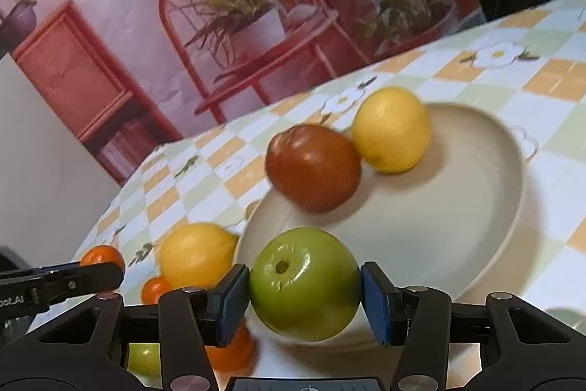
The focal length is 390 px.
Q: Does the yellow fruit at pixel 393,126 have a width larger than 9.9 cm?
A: no
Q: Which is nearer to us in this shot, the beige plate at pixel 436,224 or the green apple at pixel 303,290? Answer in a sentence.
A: In the comparison between the beige plate at pixel 436,224 and the green apple at pixel 303,290, the closer to the camera is the green apple.
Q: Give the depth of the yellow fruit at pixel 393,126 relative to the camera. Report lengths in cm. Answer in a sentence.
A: The range from the camera to the yellow fruit at pixel 393,126 is 23.7 cm.
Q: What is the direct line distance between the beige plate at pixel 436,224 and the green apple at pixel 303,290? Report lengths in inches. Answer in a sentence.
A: The beige plate at pixel 436,224 and the green apple at pixel 303,290 sit about 4.8 in from each other.
